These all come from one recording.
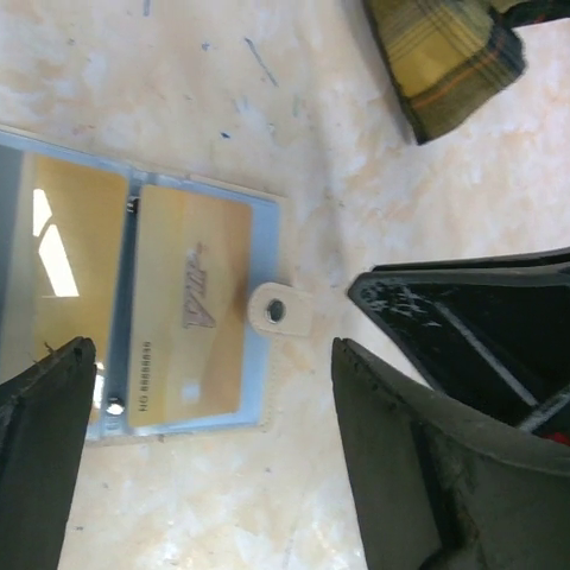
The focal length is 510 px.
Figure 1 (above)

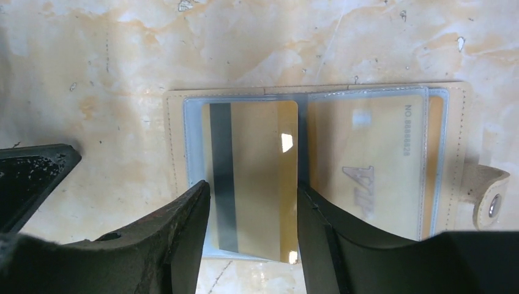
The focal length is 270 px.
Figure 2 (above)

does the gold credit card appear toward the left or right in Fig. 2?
right
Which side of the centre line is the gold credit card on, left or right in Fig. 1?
left
